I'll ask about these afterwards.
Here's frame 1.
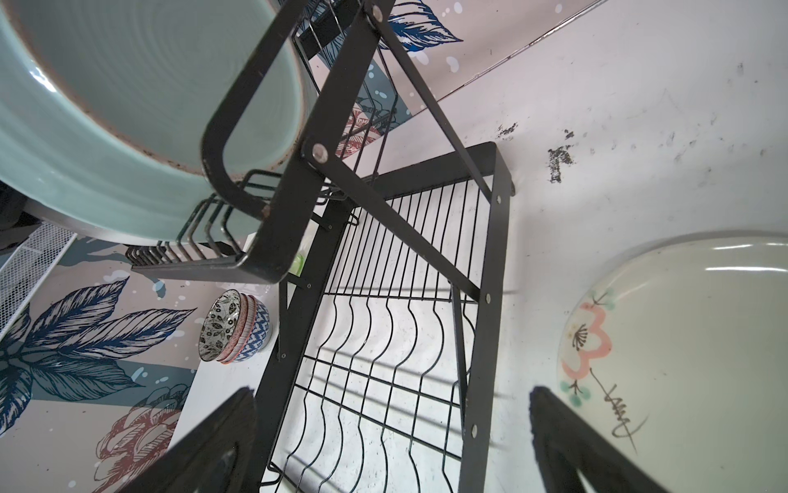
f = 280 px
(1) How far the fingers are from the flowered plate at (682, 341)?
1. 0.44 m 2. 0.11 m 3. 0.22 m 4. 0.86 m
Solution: 3
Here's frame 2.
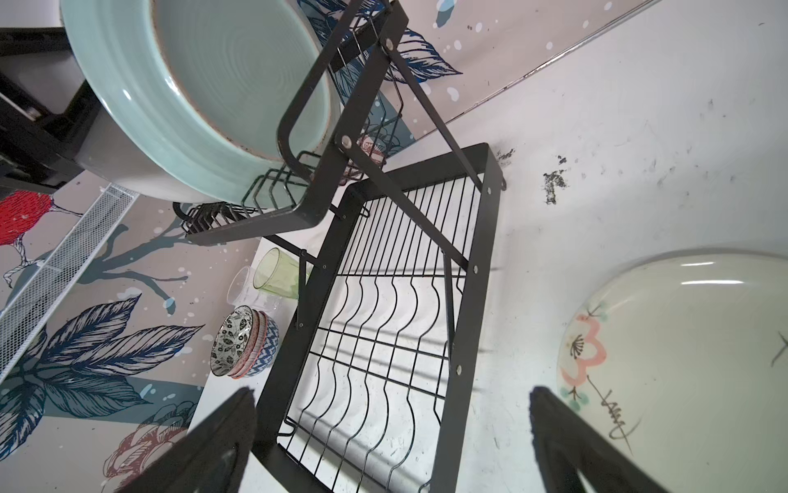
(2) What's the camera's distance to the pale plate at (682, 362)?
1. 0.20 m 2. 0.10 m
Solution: 1
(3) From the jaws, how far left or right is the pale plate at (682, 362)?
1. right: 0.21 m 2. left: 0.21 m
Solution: 1
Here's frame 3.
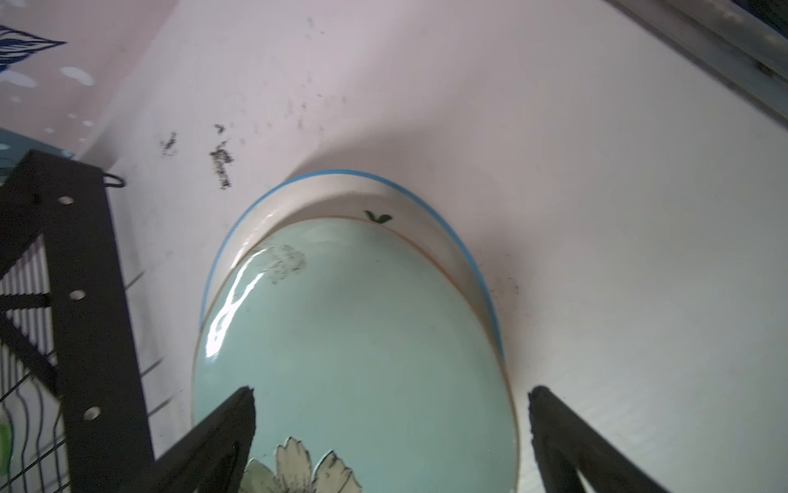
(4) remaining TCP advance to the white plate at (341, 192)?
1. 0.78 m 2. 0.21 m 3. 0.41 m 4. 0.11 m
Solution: 4
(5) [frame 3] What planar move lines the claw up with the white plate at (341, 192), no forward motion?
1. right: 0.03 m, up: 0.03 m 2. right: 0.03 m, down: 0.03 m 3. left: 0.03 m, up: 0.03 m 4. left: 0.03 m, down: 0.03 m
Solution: 3
